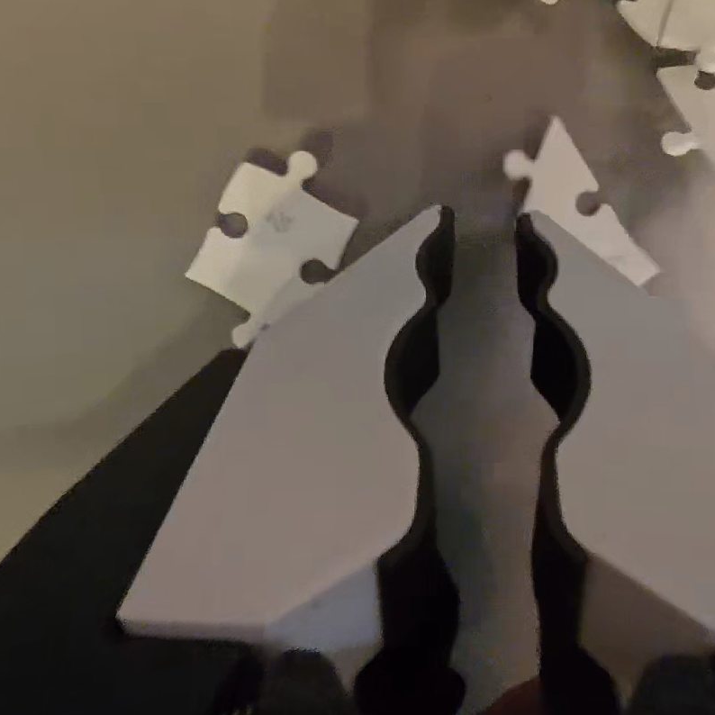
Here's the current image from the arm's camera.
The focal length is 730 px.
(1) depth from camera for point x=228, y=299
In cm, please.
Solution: 15.7 centimeters
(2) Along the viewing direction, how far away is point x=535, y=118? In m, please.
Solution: 0.155 meters
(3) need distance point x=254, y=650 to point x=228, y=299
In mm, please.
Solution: 98 millimeters
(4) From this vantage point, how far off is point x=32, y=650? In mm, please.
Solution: 70 millimeters
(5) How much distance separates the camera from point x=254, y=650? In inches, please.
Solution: 2.7 inches
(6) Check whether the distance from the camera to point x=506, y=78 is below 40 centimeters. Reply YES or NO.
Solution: YES
